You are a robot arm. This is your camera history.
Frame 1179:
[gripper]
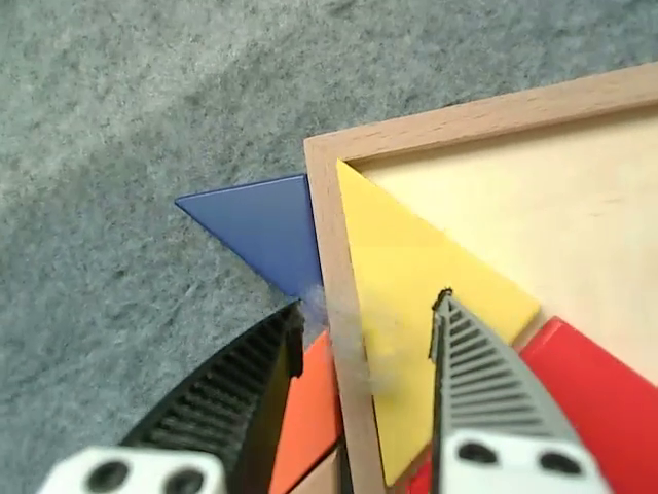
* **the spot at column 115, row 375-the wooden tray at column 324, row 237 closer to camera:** the wooden tray at column 324, row 237
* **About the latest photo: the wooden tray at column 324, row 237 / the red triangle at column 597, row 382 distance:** 8.2cm
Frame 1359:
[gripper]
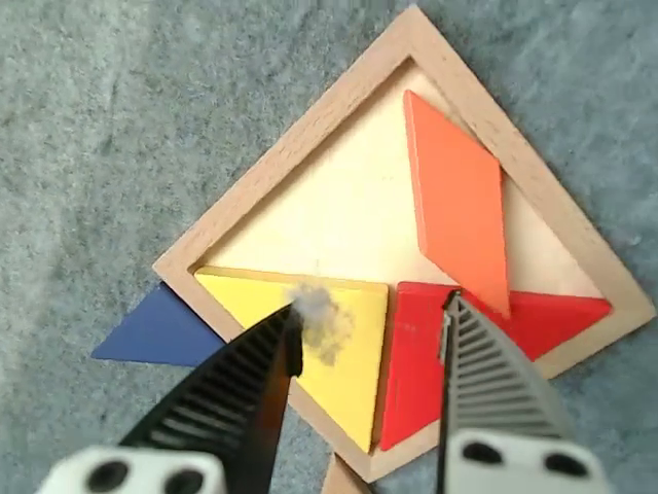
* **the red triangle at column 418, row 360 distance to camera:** 16.2cm
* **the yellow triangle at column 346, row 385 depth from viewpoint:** 16.9cm
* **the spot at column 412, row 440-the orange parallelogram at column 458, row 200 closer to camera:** the orange parallelogram at column 458, row 200
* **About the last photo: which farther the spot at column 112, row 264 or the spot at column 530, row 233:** the spot at column 112, row 264
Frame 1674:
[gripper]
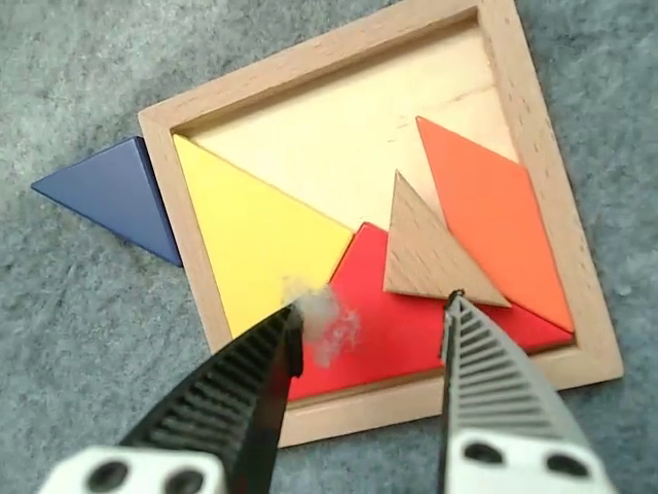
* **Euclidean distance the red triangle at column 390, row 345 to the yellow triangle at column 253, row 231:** 5.5cm
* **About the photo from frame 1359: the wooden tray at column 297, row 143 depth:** 14.6cm
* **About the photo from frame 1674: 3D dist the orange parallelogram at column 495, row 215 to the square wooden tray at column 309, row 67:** 7.2cm
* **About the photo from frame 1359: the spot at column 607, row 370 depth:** 16.4cm
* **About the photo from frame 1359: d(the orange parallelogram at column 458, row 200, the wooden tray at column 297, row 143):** 5.3cm
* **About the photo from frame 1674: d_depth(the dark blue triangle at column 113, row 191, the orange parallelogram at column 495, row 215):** 2.6cm
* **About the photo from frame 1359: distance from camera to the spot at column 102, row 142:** 16.4cm
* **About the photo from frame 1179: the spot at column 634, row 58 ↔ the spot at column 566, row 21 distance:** 2.1cm
